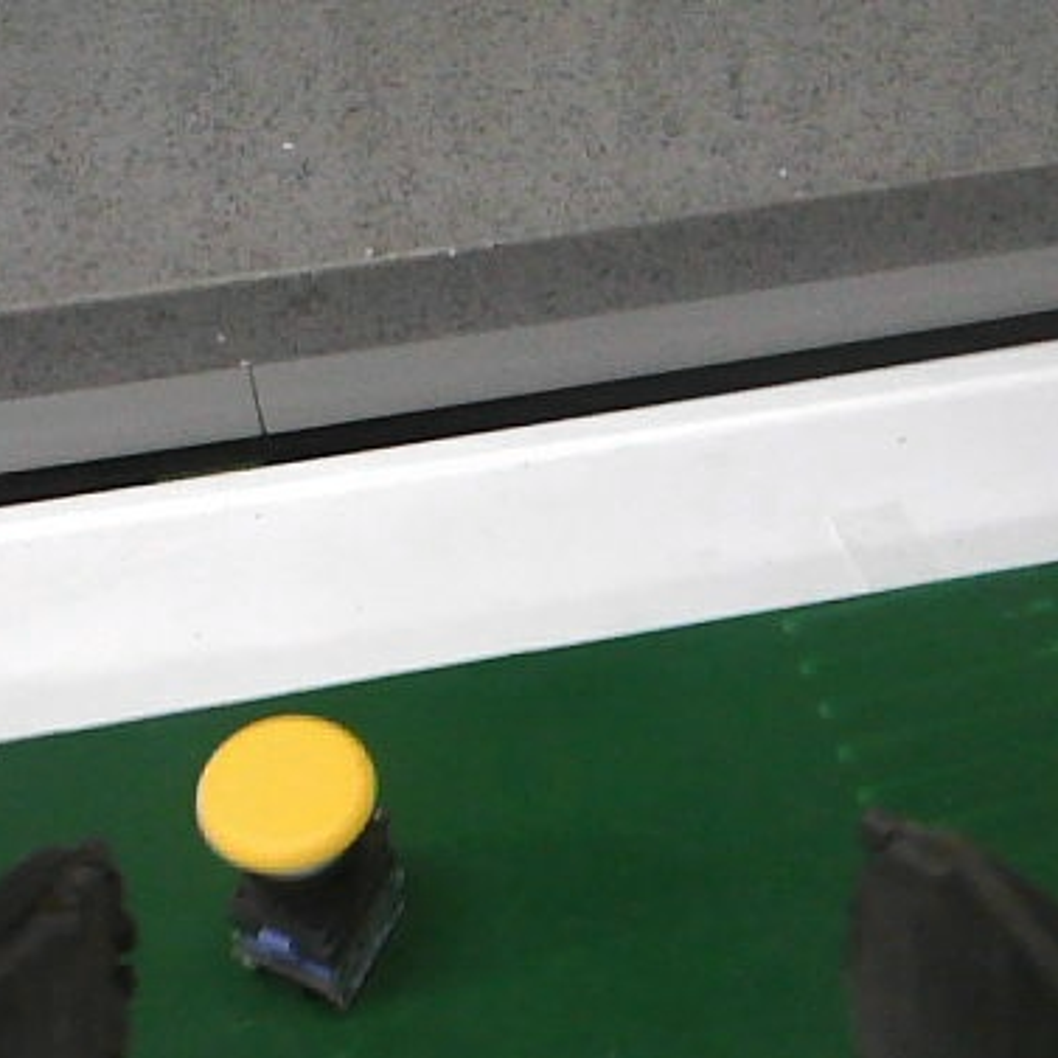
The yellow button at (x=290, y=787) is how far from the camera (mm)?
279 mm from the camera.
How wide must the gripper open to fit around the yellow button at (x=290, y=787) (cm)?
Looks like 3.6 cm.
